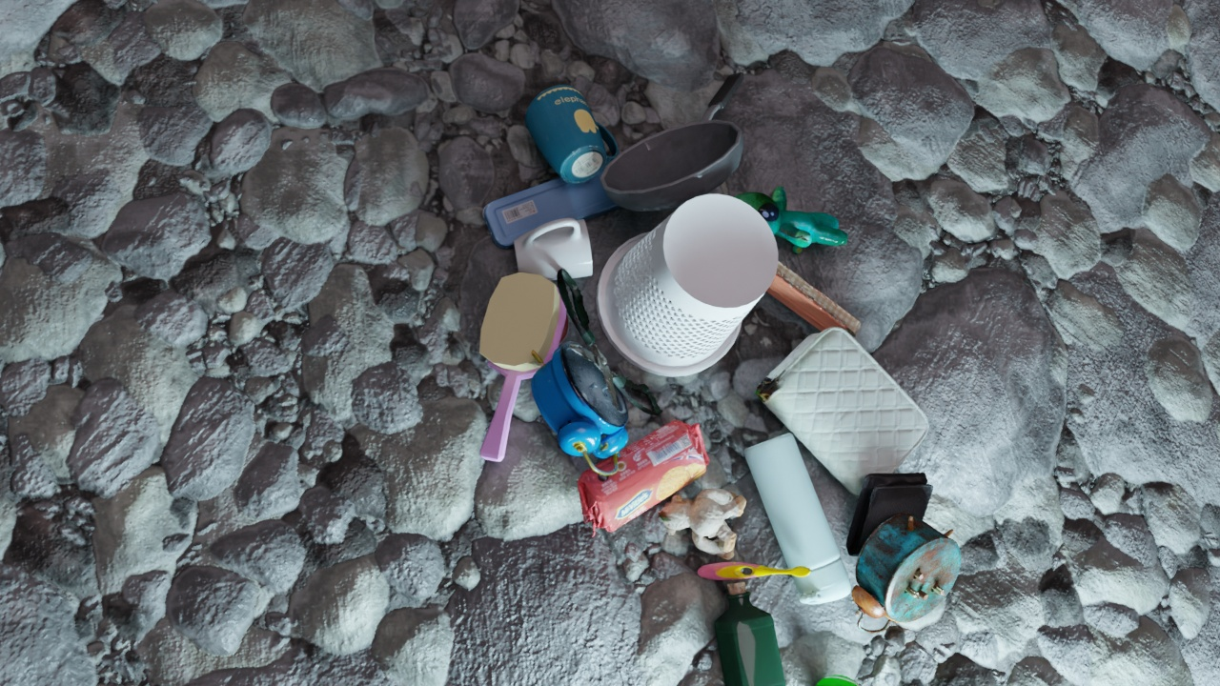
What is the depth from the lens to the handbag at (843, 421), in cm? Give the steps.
Opposite edges: (790, 352), (899, 466)
Physical span across the view ≈ 20.2 cm
Span in pixels = sqrt((899 - 790)^2 + (466 - 352)^2) = 158 px
Focal length ≈ 870 px
Distance = focal length * physical span / span in pixels = 870 * 20.2 / 158 = 111.2 cm
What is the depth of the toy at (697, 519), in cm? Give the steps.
Opposite edges: (658, 513), (736, 534)
Physical span across the view ≈ 9.7 cm
Span in pixels = sqrt((736 - 658)^2 + (534 - 513)^2) = 81 px
Distance = focal length * physical span / span in pixels = 870 * 9.7 / 81 = 104.2 cm
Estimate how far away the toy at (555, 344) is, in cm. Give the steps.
Opposite edges: (565, 309), (539, 374)
Physical span across the view ≈ 8.5 cm
Span in pixels = sqrt((565 - 539)^2 + (374 - 309)^2) = 70 px
Distance = focal length * physical span / span in pixels = 870 * 8.5 / 70 = 105.6 cm
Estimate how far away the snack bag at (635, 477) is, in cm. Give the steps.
Opposite edges: (582, 512), (703, 439)
Physical span across the view ≈ 16.9 cm
Span in pixels = sqrt((703 - 582)^2 + (512 - 439)^2) = 141 px
Distance = focal length * physical span / span in pixels = 870 * 16.9 / 141 = 104.3 cm
